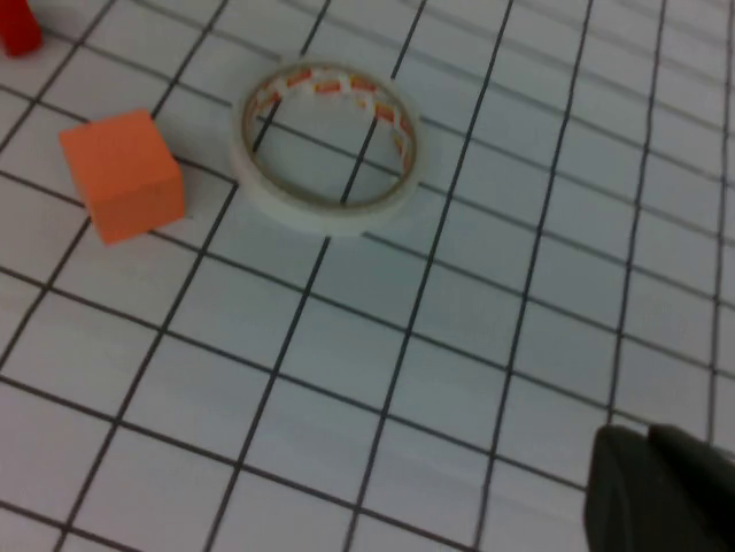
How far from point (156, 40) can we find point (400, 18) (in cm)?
14.2

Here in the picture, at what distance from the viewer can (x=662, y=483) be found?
0.092 meters

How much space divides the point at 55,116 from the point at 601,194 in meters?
0.283

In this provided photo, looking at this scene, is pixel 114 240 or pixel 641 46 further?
pixel 641 46

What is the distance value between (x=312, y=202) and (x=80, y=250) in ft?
0.335

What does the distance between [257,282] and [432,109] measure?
0.487 feet

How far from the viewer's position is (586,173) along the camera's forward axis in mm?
390

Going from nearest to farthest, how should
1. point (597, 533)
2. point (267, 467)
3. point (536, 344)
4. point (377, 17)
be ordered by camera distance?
1. point (597, 533)
2. point (267, 467)
3. point (536, 344)
4. point (377, 17)

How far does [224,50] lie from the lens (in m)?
0.370

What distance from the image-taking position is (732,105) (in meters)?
0.445

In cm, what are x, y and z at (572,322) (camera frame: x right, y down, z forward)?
(10.5, 1.9, 34.2)

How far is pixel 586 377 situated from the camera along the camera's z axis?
33.0 centimetres

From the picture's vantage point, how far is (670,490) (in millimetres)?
90

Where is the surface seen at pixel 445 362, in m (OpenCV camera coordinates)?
(0.039, 0.036, 0.316)

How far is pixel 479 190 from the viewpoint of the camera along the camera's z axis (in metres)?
0.367

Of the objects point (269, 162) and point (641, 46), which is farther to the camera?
point (641, 46)

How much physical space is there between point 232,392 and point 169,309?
0.149 ft

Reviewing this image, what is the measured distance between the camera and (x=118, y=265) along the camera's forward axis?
0.300 meters

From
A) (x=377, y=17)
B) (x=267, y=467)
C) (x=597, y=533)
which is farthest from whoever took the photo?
(x=377, y=17)

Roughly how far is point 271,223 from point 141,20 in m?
0.136

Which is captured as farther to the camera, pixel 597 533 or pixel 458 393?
pixel 458 393

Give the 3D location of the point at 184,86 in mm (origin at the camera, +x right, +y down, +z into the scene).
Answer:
(-88, -100, 353)

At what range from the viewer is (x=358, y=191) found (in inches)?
13.74
